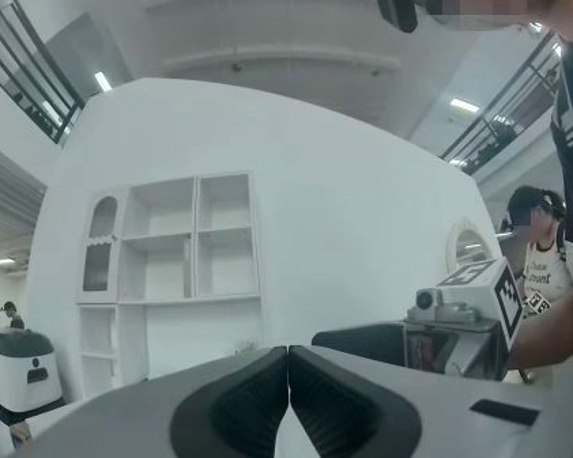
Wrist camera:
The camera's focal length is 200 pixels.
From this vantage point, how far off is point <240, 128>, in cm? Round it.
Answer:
~153 cm.
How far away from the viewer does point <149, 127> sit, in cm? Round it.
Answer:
~150 cm.
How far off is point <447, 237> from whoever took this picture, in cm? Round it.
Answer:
~135 cm.
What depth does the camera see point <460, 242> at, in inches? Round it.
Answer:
~53 in.
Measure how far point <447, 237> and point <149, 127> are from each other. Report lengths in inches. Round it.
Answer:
~101 in.
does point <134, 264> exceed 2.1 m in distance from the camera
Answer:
Nope.
